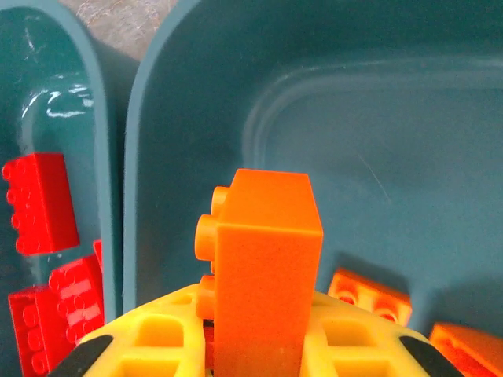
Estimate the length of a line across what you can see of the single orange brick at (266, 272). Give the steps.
Physical span ≈ 2.0 cm
Edge pixels: (212, 272), (317, 272)
Span in the image = 317 - 212 = 105 px
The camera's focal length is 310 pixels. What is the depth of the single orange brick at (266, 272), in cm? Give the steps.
Distance from the camera = focal length · physical span / span in the image = 310 · 2.0 / 105 = 5.9 cm
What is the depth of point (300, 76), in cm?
13.3
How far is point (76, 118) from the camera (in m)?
0.20
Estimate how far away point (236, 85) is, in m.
0.12
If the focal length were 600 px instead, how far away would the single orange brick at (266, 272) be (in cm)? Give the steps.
Distance from the camera = focal length · physical span / span in the image = 600 · 2.0 / 105 = 11.4 cm
